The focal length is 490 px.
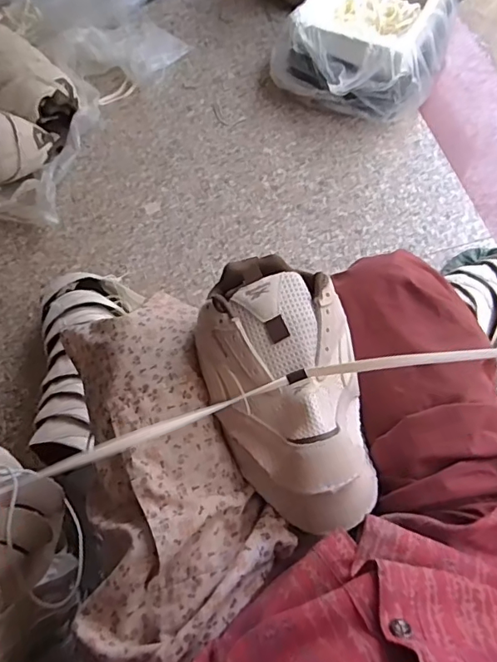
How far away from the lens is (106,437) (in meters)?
0.425

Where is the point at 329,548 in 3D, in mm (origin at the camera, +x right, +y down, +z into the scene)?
(54, 145, 330)

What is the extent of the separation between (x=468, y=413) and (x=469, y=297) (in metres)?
0.403

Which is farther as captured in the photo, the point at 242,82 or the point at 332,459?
the point at 242,82

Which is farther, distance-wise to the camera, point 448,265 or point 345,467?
point 448,265

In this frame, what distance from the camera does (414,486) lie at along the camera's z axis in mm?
379

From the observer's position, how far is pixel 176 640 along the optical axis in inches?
13.45

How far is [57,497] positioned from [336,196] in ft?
2.454

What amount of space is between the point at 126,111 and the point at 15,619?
3.339ft

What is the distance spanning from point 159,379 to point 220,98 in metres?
0.935

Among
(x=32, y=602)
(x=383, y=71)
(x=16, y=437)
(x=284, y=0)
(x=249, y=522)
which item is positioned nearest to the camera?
(x=249, y=522)

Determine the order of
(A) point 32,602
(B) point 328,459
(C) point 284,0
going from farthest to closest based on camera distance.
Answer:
1. (C) point 284,0
2. (A) point 32,602
3. (B) point 328,459

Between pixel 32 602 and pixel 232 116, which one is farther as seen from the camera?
pixel 232 116

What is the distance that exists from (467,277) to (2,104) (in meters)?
0.981

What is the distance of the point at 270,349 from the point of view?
0.396 metres

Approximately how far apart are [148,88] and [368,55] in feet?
1.715

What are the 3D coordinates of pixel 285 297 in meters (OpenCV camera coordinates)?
(0.031, -0.028, 0.407)

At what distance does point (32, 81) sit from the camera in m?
1.022

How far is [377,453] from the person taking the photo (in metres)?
0.410

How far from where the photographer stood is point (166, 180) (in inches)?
41.85

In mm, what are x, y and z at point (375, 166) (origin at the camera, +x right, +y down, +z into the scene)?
(268, -348, 1033)

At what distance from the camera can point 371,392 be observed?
428mm

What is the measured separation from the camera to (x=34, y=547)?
0.555 metres
